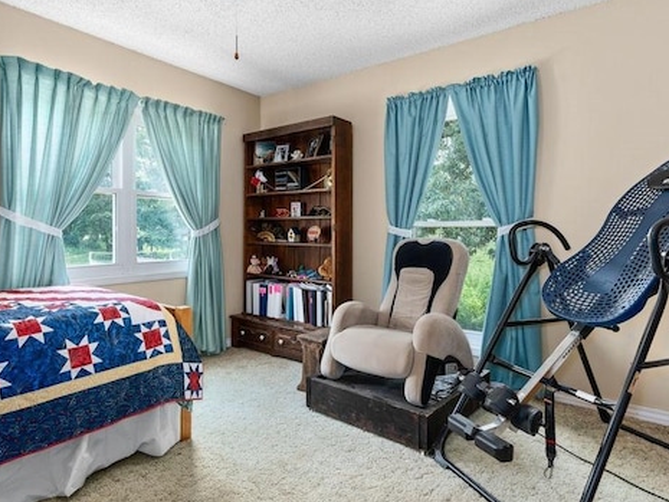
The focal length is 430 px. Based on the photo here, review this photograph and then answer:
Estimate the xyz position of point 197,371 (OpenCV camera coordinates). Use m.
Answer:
(-0.73, 0.64, 2.20)

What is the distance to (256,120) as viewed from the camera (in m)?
4.39

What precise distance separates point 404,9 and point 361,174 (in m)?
1.39

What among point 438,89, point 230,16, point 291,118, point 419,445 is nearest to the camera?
point 419,445

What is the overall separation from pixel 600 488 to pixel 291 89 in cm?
379

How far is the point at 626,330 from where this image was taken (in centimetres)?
283

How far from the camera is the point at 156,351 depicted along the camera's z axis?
2.03 meters

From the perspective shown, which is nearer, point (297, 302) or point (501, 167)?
point (501, 167)

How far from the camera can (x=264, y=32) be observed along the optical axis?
2968 millimetres

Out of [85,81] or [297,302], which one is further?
[297,302]

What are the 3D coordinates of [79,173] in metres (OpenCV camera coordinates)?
(-1.79, -0.55, 2.80)

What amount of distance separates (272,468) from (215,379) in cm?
129

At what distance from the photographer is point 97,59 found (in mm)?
2949

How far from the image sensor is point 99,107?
115 inches

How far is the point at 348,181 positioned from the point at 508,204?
133cm

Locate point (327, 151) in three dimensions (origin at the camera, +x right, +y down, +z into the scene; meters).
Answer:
(-0.08, -0.91, 3.88)

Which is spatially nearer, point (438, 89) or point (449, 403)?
point (449, 403)

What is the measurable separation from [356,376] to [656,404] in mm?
1764

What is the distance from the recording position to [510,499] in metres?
1.90

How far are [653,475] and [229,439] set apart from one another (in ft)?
6.62

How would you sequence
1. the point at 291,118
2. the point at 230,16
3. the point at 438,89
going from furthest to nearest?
1. the point at 291,118
2. the point at 438,89
3. the point at 230,16

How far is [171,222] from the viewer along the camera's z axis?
3.64 m

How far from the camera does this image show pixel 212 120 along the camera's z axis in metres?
3.78
